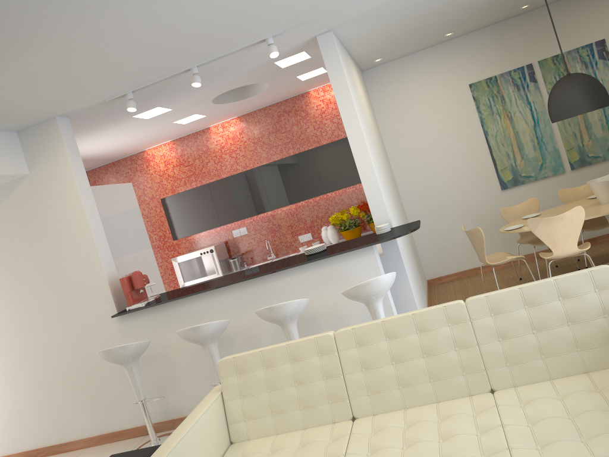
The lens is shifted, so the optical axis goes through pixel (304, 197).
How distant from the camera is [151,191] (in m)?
8.32

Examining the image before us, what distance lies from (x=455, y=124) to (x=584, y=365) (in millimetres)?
4914

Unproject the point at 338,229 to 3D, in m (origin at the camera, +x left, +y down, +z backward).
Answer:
(-0.47, 0.45, -7.28)

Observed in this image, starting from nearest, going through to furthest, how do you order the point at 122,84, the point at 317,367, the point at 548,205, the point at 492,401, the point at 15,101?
1. the point at 492,401
2. the point at 317,367
3. the point at 15,101
4. the point at 122,84
5. the point at 548,205

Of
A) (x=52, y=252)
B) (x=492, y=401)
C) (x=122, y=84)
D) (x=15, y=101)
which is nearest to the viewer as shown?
(x=492, y=401)

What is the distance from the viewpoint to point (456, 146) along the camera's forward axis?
7238mm

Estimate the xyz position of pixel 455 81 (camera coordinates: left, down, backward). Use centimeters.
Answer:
(-206, -157, -718)

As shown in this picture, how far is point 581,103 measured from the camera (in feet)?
17.7

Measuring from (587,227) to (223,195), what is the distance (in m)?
4.73

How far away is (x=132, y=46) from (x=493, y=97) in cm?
496

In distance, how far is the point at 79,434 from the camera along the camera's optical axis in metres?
5.26

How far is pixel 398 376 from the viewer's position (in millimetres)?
2982

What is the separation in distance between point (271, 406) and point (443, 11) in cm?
443

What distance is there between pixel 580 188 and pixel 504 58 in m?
1.97

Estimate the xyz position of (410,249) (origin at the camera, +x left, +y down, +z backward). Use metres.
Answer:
(-1.28, 0.62, -6.35)

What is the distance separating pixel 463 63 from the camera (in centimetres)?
714

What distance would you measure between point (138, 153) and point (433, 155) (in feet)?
14.9

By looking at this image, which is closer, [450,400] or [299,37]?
[450,400]

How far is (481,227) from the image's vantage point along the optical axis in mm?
7243

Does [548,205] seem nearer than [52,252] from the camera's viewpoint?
No

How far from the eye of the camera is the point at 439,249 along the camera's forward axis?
291 inches

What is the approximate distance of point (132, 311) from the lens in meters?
4.90
